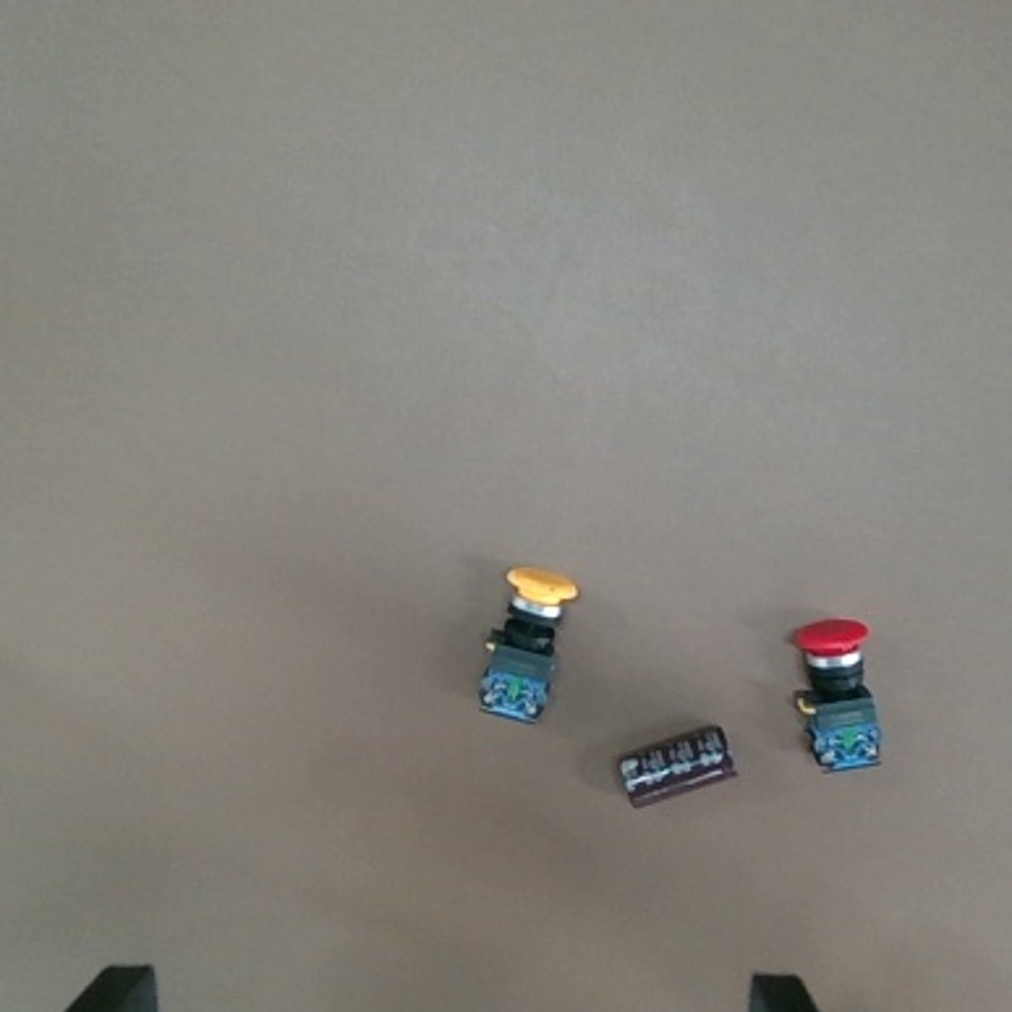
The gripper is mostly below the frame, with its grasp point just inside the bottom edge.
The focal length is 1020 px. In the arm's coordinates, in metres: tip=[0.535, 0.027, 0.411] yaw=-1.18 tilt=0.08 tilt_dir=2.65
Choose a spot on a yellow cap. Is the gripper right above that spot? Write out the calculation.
Yellow cap: at (537, 587)
Going straight down, the gripper lands at: (547, 622)
Offset right in the image ~ -0.005 m
Offset up in the image ~ 0.019 m
Image right, in the arm's axes = (cos(yaw), sin(yaw)) = (cos(-1.18), sin(-1.18)) = (0.381, -0.925)
Image up, in the arm's axes = (-sin(yaw), cos(yaw)) = (0.925, 0.381)
Move = offset right * image right + offset up * image up = -0.005 * (0.381, -0.925) + 0.019 * (0.925, 0.381) = (0.016, 0.012) m
New position = tip + move = (0.535, 0.027) + (0.016, 0.012) = (0.551, 0.039) m
Length of the move = sqrt(0.016**2 + 0.012**2) = 0.02000 m
Lined up (within 0.02 m)? 0.02000 >= 0.02, so no
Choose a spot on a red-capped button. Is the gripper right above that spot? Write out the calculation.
Red-capped button: at (827, 639)
Going straight down, the gripper lands at: (547, 622)
Offset right in the image ~ 0.149 m
Offset up in the image ~ -0.011 m
Image right, in the arm's axes = (cos(yaw), sin(yaw)) = (cos(-1.18), sin(-1.18)) = (0.381, -0.925)
Image up, in the arm's axes = (-sin(yaw), cos(yaw)) = (0.925, 0.381)
Move = offset right * image right + offset up * image up = 0.149 * (0.381, -0.925) + (-0.011) * (0.925, 0.381) = (0.047, -0.142) m
New position = tip + move = (0.535, 0.027) + (0.047, -0.142) = (0.582, -0.115) m
Length of the move = sqrt(0.047**2 + (-0.142)**2) = 0.150 m
Lined up (within 0.02 m)? 0.150 >= 0.02, so no
